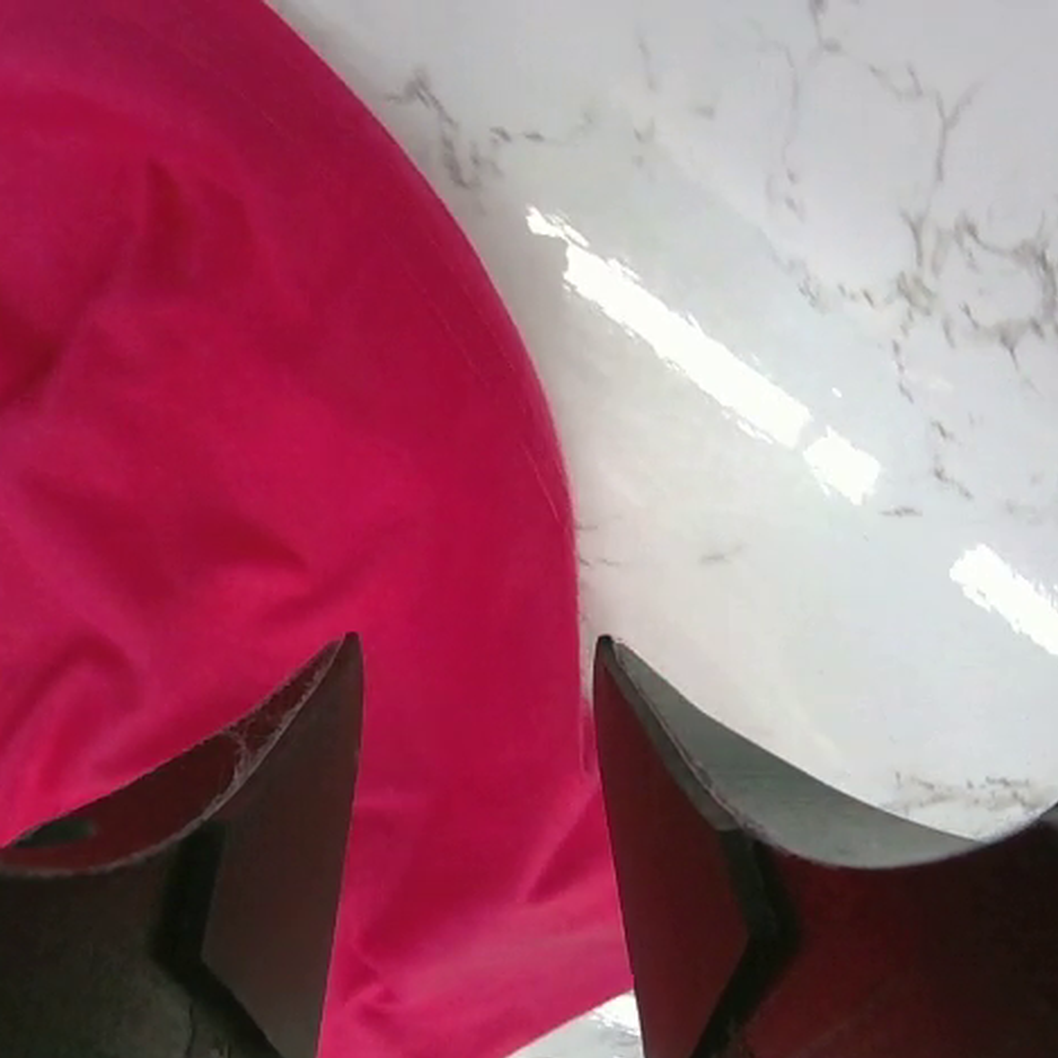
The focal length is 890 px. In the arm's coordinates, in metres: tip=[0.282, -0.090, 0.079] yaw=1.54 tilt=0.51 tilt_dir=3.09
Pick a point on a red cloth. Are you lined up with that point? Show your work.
Red cloth: at (156, 400)
Where the gripper would land: (473, 536)
Offset right in the picture ≈ -0.068 m
Offset up in the picture ≈ 0.034 m
Picture right, in the arm's axes = (cos(yaw), sin(yaw)) = (cos(1.54), sin(1.54)) = (0.031, 1.000)
Picture up, in the arm's axes = (-sin(yaw), cos(yaw)) = (-1.000, 0.031)
Move = offset right × picture right + offset up × picture up = -0.068 × (0.031, 1.000) + 0.034 × (-1.000, 0.031) = (-0.036, -0.067) m
Goal = tip + move = (0.282, -0.090) + (-0.036, -0.067) = (0.246, -0.157) m
Length of the move = √((-0.036)² + (-0.067)²) = 0.076 m
Lined up (within 0.02 m)? 0.076 ≥ 0.02, so no
